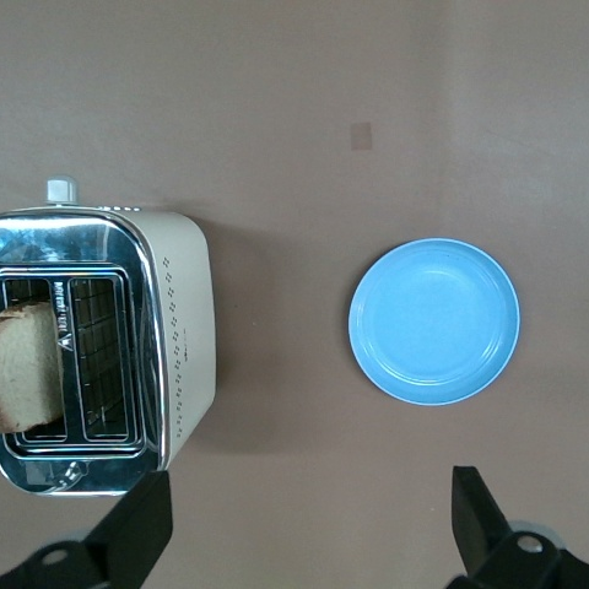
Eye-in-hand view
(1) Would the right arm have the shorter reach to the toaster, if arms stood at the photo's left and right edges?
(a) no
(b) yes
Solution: a
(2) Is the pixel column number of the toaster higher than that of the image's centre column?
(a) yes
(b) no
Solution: b
